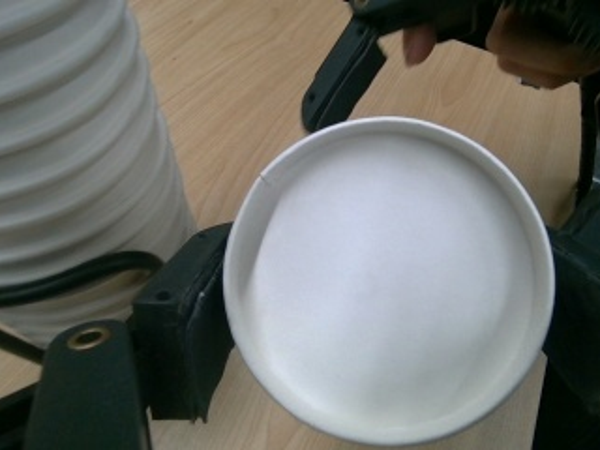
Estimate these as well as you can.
depth of the single paper cup at [389, 282] - 75 mm
dist the single paper cup at [389, 282] to the surface at [510, 308] - 23 mm
sensor-to-surface at [510, 308] distance - 71 mm
distance to the surface at [117, 120] minus distance to the surface at [441, 280] - 41 mm
the surface at [8, 257] depth from viewpoint - 119 mm
depth at the surface at [522, 222] - 72 mm
